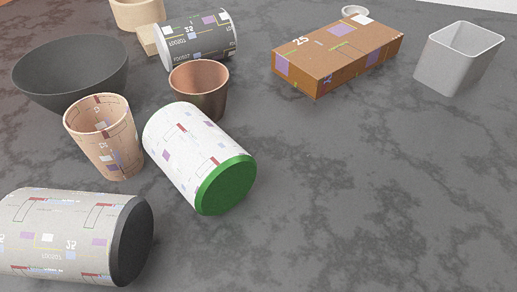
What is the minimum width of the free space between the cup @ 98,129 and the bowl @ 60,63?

around 3.4 cm

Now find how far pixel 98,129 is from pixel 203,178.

around 16.0 cm

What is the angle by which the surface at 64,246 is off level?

around 37°

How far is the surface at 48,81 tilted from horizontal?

around 64°

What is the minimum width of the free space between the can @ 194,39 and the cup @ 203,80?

around 4.9 cm

